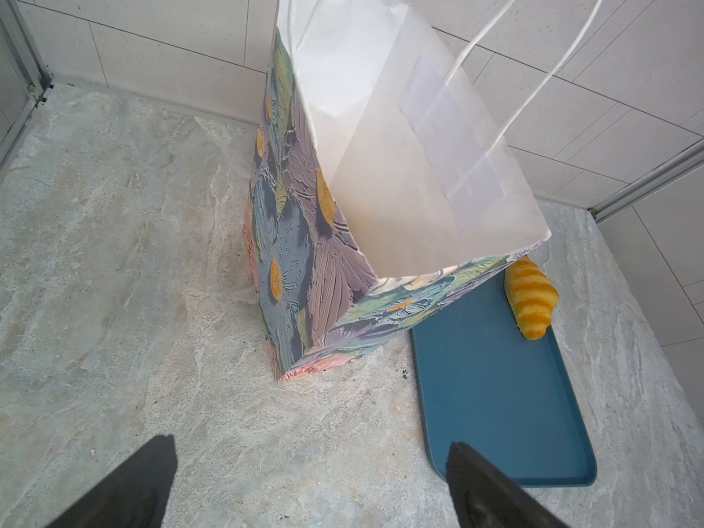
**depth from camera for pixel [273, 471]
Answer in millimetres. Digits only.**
292

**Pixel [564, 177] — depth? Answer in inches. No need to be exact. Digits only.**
30

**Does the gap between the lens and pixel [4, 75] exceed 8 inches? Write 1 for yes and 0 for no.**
1

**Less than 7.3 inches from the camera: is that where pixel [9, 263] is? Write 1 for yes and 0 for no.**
0

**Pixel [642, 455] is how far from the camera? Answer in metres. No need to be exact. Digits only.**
0.51

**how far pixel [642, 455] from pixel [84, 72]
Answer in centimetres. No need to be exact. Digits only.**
103

